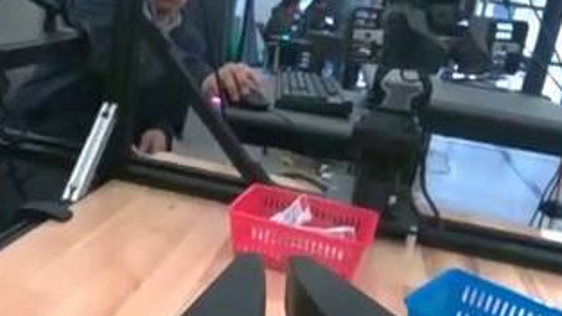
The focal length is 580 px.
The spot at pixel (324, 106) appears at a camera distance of 1.193 m.
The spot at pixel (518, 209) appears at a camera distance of 3.661 m.
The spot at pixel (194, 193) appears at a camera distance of 0.795 m.
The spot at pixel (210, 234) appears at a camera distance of 0.675 m.
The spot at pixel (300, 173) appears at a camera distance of 0.977 m.
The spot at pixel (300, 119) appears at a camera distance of 1.131 m.
